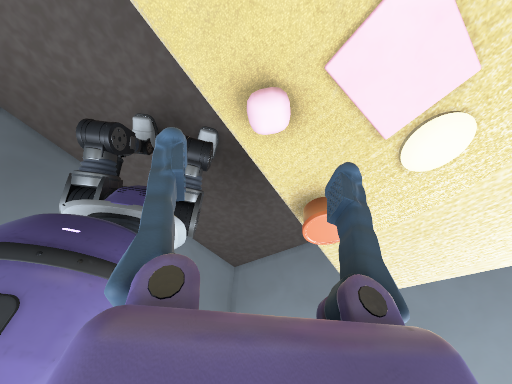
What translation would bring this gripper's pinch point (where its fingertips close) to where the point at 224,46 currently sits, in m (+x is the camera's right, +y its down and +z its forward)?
(-0.041, -0.148, 0.087)

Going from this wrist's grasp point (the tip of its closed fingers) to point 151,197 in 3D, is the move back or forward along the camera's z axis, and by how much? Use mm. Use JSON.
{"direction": "back", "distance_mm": 56}

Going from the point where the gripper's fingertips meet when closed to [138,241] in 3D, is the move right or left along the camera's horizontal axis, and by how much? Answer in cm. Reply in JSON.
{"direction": "left", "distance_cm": 4.3}

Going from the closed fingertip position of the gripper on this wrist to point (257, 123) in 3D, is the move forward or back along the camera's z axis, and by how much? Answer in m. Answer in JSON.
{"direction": "forward", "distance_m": 0.103}

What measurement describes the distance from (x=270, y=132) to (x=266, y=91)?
1.88 inches

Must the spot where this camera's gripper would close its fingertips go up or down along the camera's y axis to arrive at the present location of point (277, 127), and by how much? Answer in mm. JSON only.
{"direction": "up", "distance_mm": 61}

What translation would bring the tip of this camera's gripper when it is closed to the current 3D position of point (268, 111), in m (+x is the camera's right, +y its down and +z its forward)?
(0.010, -0.075, 0.091)

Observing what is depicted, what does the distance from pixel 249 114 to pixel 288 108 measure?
0.158 feet

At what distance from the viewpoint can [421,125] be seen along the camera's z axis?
27.7 centimetres

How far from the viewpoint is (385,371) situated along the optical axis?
0.125 ft

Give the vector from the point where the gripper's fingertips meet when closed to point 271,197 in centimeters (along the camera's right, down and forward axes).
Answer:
(10.8, 6.0, 125.0)

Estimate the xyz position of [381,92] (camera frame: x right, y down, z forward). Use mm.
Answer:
(163, -129, 247)

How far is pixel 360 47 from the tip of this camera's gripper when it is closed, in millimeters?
201

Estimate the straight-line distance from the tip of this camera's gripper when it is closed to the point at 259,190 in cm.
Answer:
120.7

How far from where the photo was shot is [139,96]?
3.091 feet

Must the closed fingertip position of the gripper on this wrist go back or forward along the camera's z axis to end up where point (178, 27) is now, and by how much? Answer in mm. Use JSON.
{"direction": "forward", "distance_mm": 76}

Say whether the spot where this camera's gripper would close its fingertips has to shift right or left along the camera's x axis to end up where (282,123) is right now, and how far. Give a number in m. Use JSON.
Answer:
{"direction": "right", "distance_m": 0.029}

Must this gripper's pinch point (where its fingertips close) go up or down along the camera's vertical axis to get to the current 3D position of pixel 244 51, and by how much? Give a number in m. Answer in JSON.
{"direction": "up", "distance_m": 0.145}

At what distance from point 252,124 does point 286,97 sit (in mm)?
51

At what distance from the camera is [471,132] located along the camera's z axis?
0.279 metres
